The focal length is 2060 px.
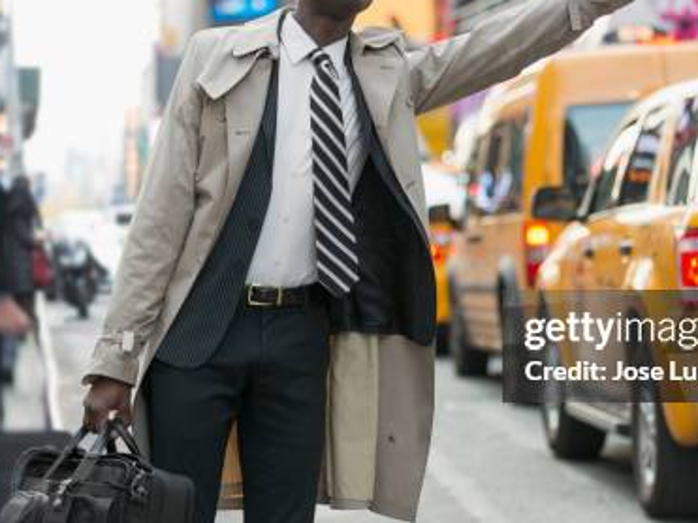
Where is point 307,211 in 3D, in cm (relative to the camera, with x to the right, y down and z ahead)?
(-9, -11, 455)

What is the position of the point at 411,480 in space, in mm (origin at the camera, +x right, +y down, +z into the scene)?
(141, 499, 4697)

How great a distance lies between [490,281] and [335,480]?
413 inches

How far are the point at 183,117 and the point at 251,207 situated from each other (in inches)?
10.6

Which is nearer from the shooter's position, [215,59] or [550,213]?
[215,59]

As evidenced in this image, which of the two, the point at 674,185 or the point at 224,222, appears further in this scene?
the point at 674,185

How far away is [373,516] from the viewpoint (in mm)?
9151

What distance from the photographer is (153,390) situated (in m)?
4.61

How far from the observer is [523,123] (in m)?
14.2

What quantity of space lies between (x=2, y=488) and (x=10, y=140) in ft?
74.6

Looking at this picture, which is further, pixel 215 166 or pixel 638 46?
pixel 638 46

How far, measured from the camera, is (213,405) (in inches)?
179

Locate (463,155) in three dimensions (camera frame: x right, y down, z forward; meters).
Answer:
(1.05, -0.97, 18.87)

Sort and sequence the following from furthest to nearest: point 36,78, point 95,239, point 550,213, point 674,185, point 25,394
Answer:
point 36,78 > point 95,239 > point 25,394 > point 550,213 > point 674,185

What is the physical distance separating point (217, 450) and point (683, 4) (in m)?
16.2

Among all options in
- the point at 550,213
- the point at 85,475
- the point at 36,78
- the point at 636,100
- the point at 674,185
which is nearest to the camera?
the point at 85,475

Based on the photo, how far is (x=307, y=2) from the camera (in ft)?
15.4

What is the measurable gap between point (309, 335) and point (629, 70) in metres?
9.39

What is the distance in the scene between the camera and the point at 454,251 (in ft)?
56.1

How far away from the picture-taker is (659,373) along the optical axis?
7048 mm

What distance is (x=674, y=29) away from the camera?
66.6 feet

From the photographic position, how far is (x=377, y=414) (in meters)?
4.72

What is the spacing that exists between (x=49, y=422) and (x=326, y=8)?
867cm
